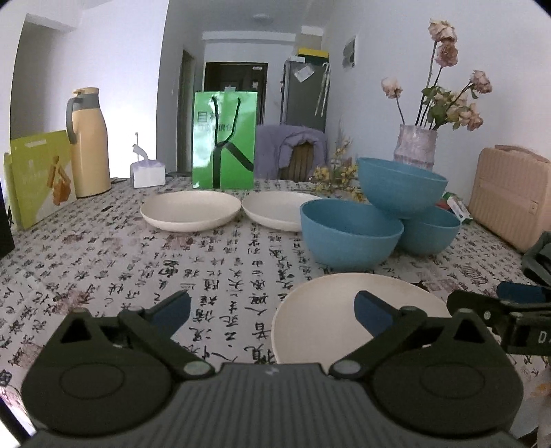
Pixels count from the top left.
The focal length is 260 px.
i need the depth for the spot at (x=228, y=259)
About 0.36 m
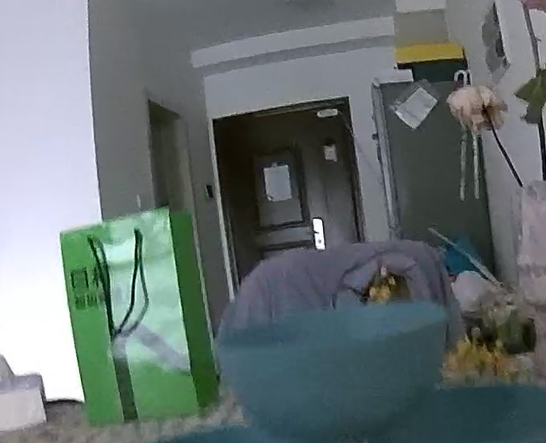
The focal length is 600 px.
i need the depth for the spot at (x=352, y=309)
About 0.45 m
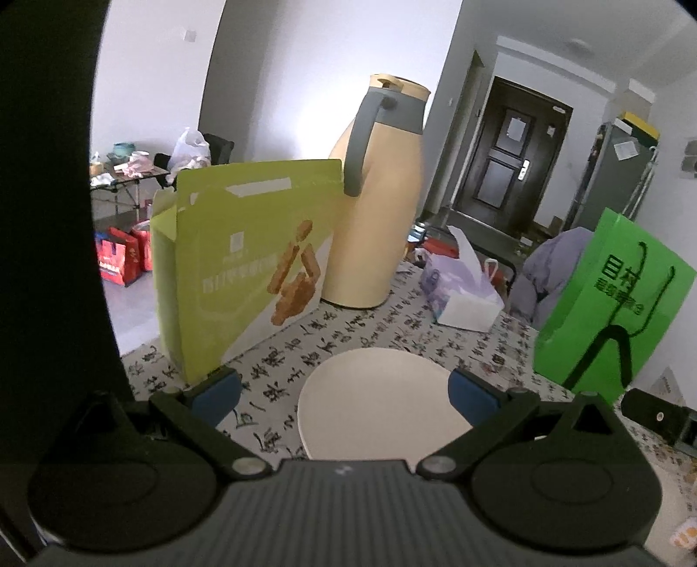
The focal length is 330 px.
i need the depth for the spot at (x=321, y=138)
About 2.86 m
